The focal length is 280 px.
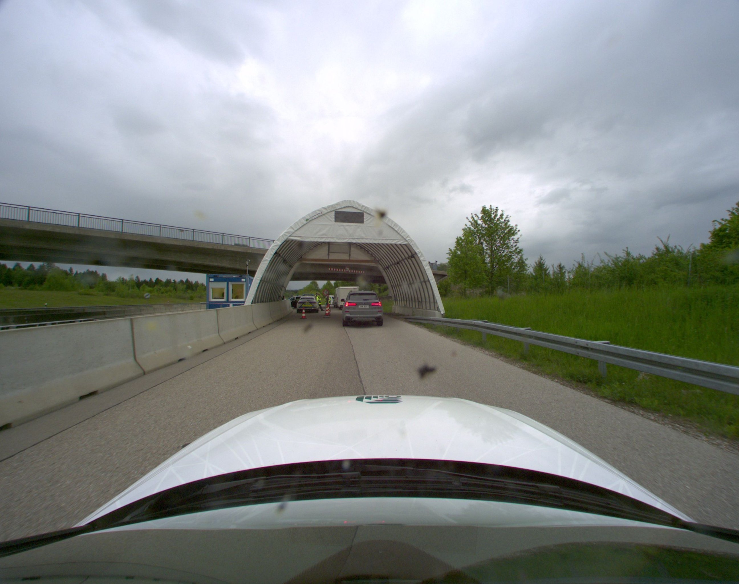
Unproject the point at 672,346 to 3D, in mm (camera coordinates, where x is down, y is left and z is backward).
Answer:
(1074, -5733, -5313)

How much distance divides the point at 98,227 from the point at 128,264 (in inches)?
481

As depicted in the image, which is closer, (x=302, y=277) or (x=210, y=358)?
(x=210, y=358)

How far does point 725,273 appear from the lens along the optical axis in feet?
32.0

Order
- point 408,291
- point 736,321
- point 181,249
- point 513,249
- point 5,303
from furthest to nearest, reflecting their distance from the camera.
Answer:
1. point 5,303
2. point 513,249
3. point 181,249
4. point 408,291
5. point 736,321

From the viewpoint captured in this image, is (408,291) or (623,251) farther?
(408,291)

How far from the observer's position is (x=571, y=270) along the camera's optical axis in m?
16.7

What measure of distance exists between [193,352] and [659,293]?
13.1 meters

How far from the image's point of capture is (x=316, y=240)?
14.8 meters

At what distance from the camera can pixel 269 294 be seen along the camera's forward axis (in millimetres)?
19437

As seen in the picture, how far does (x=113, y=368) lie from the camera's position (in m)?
4.99

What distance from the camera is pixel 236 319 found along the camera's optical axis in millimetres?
10559

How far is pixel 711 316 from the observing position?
5.70 meters

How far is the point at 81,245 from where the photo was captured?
2313cm

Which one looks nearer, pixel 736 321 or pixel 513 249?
pixel 736 321

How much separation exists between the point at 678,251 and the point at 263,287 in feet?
71.2

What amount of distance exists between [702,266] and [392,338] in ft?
39.1

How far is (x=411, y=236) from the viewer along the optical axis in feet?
51.0

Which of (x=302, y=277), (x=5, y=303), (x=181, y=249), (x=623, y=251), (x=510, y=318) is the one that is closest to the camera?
(x=510, y=318)

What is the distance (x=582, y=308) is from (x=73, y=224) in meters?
33.2

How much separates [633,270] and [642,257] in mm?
3075

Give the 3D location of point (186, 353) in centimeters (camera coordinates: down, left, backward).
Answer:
(157, 476, -701)

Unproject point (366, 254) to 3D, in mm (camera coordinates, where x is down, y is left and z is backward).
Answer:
(-3282, 783, -25457)
